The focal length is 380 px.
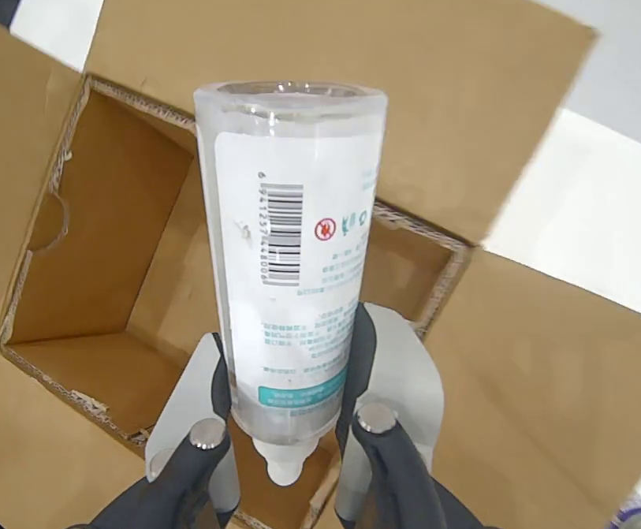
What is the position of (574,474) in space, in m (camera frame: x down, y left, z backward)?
(0.109, -0.132, -0.182)

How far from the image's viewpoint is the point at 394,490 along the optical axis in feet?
0.21

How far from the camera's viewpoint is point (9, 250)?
28.9 centimetres

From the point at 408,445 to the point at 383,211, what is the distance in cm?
17.9

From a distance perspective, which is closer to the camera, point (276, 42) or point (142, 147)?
point (276, 42)

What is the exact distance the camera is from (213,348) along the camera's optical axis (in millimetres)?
108

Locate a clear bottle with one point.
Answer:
(291,233)

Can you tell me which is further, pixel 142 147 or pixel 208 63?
pixel 142 147

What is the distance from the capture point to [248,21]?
25.5 centimetres

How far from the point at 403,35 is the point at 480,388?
0.673 feet

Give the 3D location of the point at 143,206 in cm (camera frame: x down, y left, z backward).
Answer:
(-5.6, 18.2, -39.6)

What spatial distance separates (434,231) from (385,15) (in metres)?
0.13

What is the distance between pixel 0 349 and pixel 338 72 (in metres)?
0.34

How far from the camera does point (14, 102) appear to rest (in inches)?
10.44

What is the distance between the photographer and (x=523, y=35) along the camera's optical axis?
0.700ft

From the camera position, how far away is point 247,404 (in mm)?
100

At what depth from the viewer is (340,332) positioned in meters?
0.10

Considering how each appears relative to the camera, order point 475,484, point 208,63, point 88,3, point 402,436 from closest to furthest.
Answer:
point 402,436 → point 475,484 → point 208,63 → point 88,3
